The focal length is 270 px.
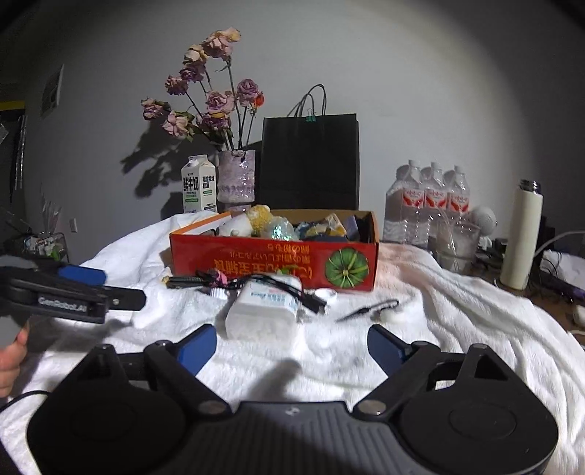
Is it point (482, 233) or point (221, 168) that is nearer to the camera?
point (482, 233)

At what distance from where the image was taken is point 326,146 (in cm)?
59.8

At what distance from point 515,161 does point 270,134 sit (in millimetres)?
672

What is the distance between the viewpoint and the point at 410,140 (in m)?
0.610

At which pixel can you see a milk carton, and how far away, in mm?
(198, 188), 670 mm

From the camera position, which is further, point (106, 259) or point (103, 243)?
point (103, 243)

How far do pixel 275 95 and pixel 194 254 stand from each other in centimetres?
55.5

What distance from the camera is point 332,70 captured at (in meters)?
0.606

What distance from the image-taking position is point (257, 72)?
2.192 ft

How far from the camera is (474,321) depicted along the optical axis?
0.246 meters

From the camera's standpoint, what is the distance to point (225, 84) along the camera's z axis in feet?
2.319

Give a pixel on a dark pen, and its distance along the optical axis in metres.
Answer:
(367,310), 0.310 metres

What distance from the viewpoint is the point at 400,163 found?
2.104 ft

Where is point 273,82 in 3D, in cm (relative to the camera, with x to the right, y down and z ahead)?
(-5.8, -52.8, 66.6)

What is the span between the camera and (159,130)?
85.1 centimetres

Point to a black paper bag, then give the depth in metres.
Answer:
(310, 160), 0.622 metres

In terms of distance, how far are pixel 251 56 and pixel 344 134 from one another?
1.412 ft

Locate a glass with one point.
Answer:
(456, 244)

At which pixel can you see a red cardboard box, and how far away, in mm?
[274,261], 370 mm

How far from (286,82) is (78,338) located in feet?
2.538

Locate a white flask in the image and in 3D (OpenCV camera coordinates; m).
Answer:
(521, 234), at (0.412, -0.054, 0.363)

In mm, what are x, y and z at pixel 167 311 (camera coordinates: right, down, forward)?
(-160, 60, 317)

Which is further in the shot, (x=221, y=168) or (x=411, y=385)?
(x=221, y=168)
